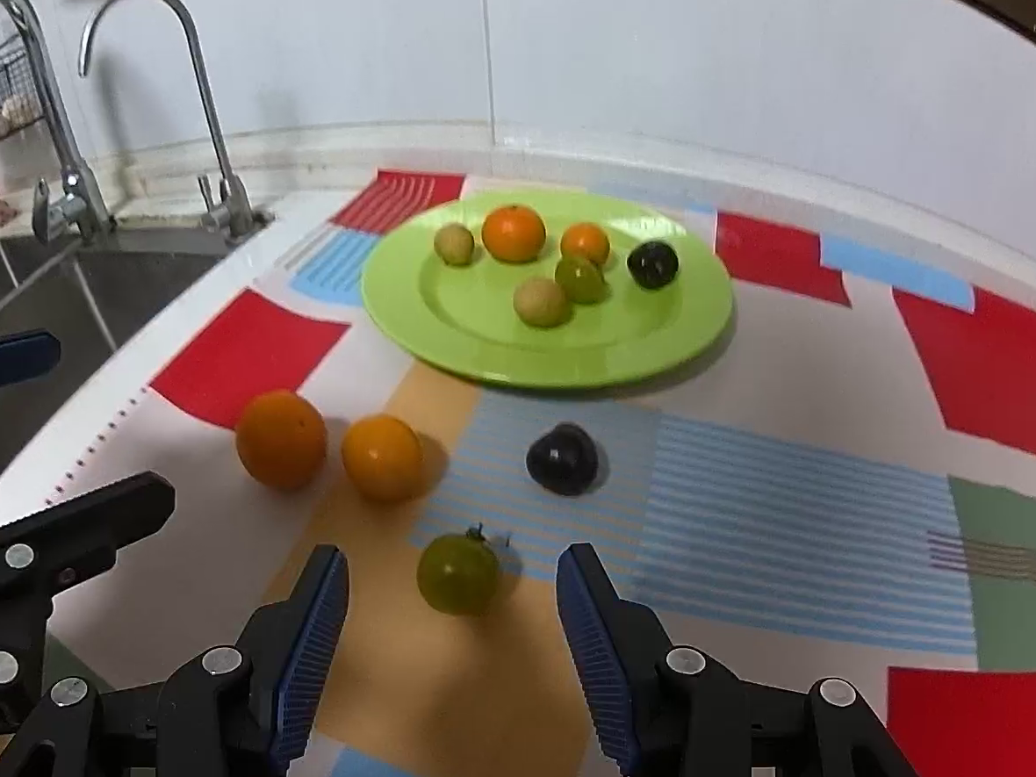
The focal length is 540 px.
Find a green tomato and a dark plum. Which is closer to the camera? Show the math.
Green tomato: pixel (456, 573), depth: about 16.5 cm
Dark plum: pixel (564, 459), depth: about 19.8 cm
Compare the depths: 16.5 < 19.8
Closer to the camera: green tomato
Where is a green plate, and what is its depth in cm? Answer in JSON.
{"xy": [672, 345], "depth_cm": 24.5}
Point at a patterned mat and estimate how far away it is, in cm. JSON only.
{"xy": [795, 475], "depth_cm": 20.3}
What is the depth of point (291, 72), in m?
0.418
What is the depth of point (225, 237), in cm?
45.2
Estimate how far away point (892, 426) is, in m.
0.214
